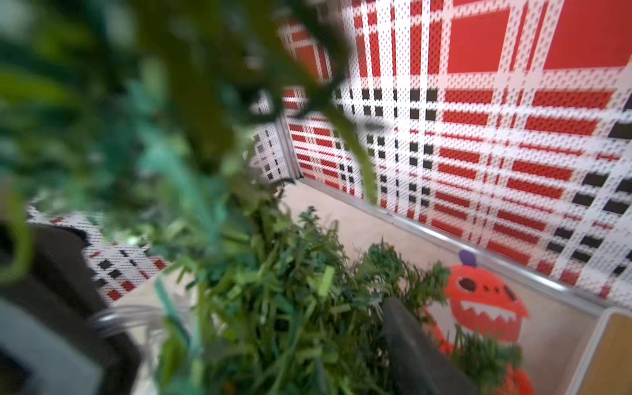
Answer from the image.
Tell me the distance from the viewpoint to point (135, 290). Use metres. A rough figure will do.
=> 0.53
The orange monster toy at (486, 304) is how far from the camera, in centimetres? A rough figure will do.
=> 28
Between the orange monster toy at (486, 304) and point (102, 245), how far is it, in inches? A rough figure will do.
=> 30
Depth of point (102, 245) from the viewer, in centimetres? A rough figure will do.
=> 52
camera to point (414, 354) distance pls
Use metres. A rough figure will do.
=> 0.07
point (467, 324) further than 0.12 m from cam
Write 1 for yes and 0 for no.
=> 1
